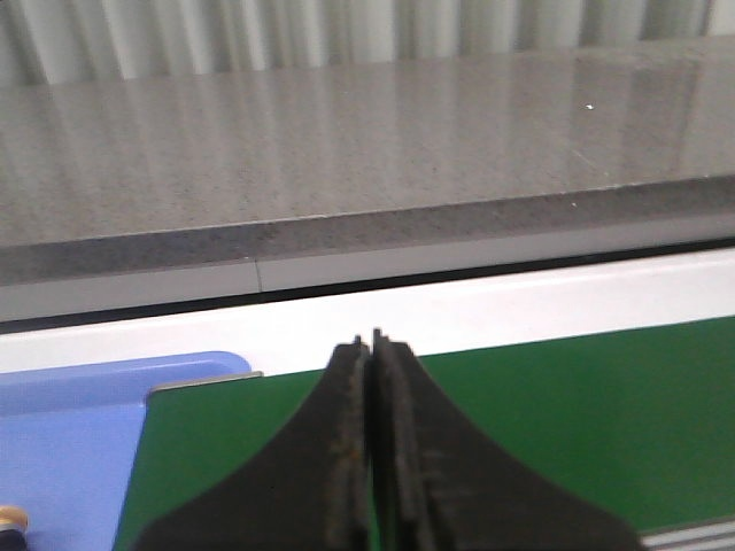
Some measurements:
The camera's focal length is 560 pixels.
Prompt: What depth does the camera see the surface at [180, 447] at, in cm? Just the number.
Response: 35

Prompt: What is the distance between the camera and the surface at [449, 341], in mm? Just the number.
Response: 513

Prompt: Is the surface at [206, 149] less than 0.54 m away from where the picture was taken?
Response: no

